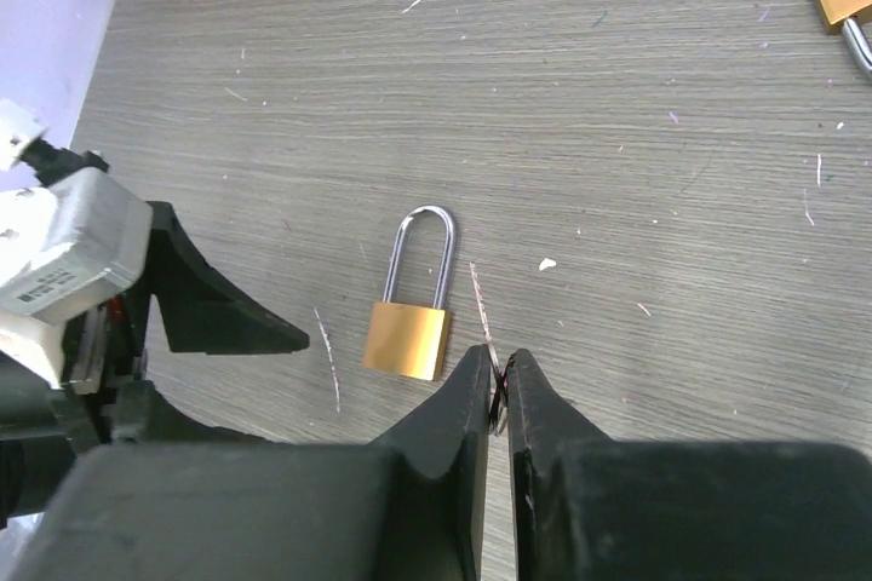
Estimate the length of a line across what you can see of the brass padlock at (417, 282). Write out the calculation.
True span: about 11.7 cm
Edge pixels: (400, 375), (432, 206)
Apparent span = sqrt((432 - 400)^2 + (375 - 206)^2) = 172 px
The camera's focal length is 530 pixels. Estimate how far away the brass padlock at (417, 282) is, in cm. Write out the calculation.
Depth = focal length * true span / apparent span = 530 * 11.7 / 172 = 36.1 cm
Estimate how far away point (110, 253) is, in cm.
16.9
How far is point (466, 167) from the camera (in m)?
0.355
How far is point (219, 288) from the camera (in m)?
0.279
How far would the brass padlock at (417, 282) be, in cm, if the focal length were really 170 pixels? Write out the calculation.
Depth = focal length * true span / apparent span = 170 * 11.7 / 172 = 11.6 cm
